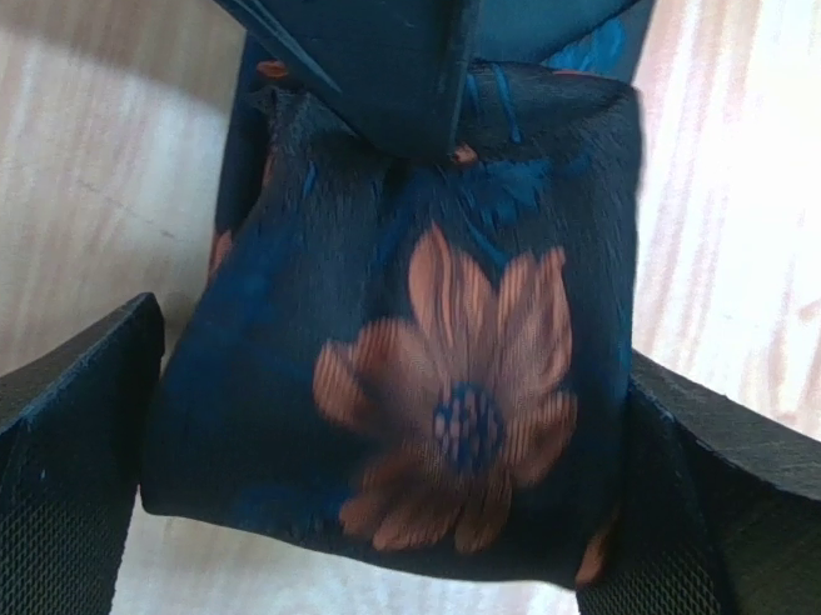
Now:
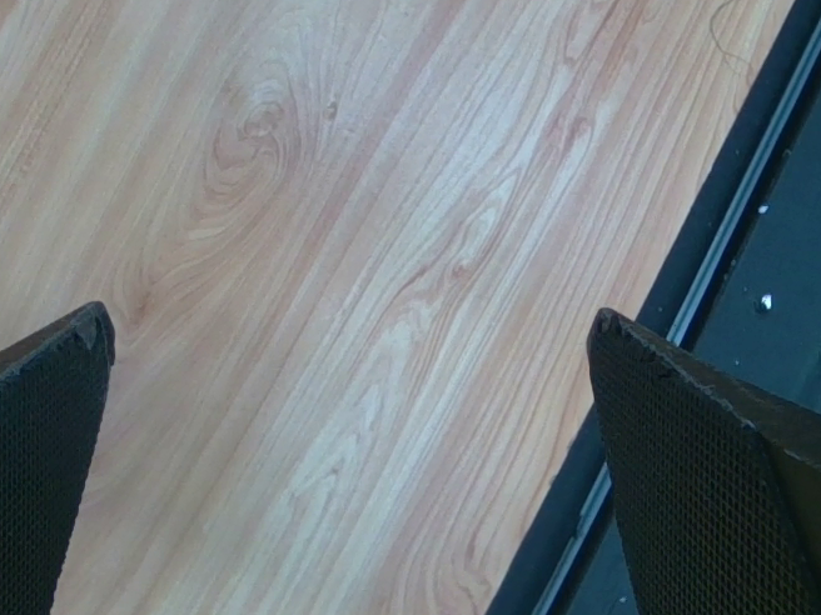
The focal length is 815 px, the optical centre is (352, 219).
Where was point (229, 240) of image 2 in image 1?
out of view
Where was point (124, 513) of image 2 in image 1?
out of view
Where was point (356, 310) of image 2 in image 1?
out of view
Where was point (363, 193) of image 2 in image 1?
out of view
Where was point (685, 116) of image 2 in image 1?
out of view
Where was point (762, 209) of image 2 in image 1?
out of view
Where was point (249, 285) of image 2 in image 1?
out of view
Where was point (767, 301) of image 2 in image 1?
out of view
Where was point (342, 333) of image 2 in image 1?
out of view
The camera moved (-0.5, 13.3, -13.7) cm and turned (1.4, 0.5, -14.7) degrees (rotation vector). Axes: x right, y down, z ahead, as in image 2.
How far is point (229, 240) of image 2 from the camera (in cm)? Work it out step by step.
Match in image 1: out of view, so can't triangulate
Depth by eye ≈ 29.5 cm
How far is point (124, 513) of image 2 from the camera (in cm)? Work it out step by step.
Match in image 1: out of view, so can't triangulate
Depth by eye ≈ 29.1 cm
